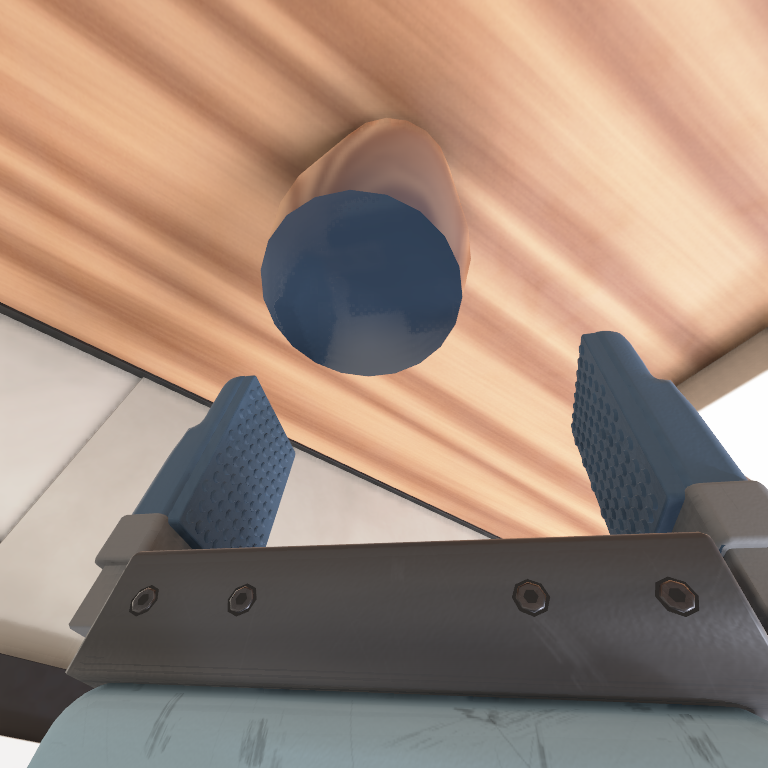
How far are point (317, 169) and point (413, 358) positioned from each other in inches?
2.75

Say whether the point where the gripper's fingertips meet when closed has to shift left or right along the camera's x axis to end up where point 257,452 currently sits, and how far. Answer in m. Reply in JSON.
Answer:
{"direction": "left", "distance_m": 0.049}

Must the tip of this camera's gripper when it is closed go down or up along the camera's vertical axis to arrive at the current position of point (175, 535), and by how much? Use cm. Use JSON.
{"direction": "down", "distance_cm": 2.8}

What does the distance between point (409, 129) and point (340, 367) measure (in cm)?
12.1

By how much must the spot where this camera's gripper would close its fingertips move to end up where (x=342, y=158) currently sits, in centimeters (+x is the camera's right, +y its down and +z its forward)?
(-2.4, -7.8, 0.1)

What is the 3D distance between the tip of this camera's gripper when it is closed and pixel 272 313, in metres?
0.06

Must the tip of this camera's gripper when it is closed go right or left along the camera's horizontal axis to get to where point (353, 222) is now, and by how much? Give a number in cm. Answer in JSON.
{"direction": "left", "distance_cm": 1.9}

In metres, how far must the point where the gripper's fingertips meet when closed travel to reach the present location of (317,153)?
0.17

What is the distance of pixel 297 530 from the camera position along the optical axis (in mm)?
1221

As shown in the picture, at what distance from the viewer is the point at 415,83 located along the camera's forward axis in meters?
0.20

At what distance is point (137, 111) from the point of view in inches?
8.66

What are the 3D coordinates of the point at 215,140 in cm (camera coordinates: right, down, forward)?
(-9.3, -13.4, 22.6)

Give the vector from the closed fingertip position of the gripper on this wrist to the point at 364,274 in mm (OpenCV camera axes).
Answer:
(-16, -41, -1)

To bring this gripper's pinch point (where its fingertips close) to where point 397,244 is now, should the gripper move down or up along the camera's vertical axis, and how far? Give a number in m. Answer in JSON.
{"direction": "up", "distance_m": 0.048}

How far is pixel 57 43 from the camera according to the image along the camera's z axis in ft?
0.67

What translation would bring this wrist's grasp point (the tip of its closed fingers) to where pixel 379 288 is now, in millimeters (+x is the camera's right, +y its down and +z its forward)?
(-12, -37, 1)

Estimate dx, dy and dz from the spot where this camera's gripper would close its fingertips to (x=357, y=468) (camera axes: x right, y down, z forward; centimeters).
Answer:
(-3.6, 7.6, 26.5)

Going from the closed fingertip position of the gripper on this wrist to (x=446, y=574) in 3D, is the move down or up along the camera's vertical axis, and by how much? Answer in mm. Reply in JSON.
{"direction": "down", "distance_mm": 22}

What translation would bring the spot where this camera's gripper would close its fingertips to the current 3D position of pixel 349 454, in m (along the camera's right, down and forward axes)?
(-0.043, 0.060, 0.253)

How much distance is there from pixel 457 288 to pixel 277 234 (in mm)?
58
